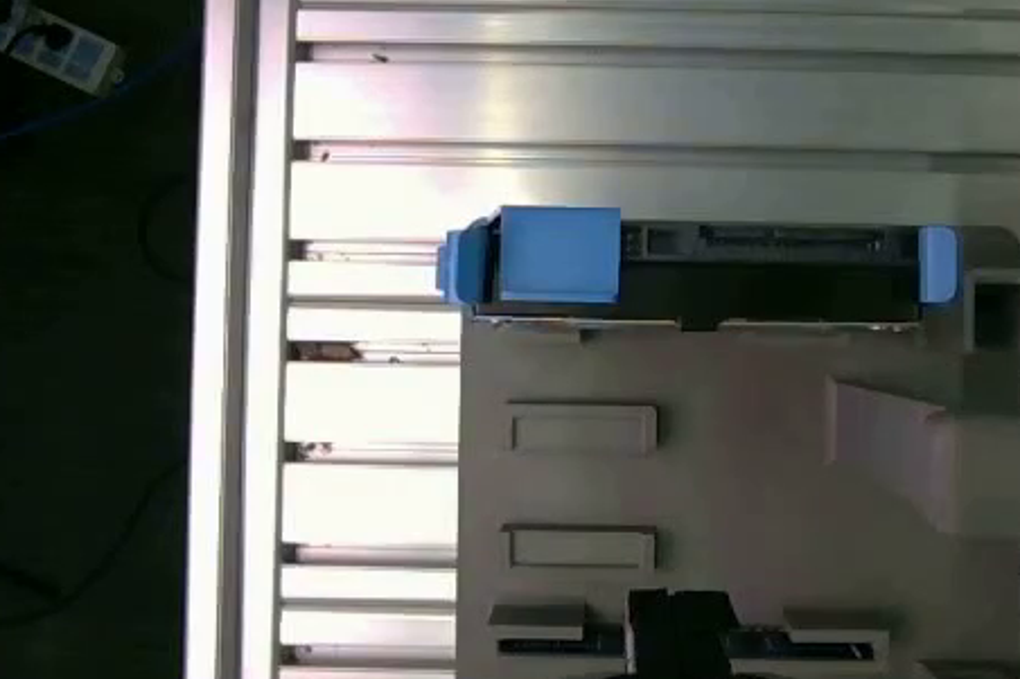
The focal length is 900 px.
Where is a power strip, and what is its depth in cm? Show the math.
Location: (86, 64)
Opposite edges: (22, 62), (46, 11)
Apparent size = √((46 − 22)² + (62 − 11)²) = 56 px
Actual size ≈ 7.3 cm
Depth = focal length × actual size ÷ apparent size = 900 × 7.3 ÷ 56 = 117.3 cm
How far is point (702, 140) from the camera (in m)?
0.356
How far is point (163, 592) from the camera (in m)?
1.169
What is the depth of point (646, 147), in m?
0.357
